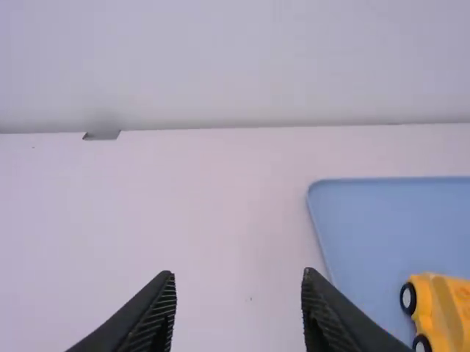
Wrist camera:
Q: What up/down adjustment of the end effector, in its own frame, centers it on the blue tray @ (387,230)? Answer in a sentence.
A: In the gripper's frame, the vertical correction needed to align with the blue tray @ (387,230) is 14.2 cm down.
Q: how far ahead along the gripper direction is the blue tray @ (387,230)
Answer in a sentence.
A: The forward distance from the fingertips along the tool axis to the blue tray is 22.6 cm.
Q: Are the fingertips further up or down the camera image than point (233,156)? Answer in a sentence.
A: The fingertips are further down in the camera image.
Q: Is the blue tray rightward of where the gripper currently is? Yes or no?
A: yes
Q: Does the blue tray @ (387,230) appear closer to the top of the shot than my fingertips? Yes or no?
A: Yes.
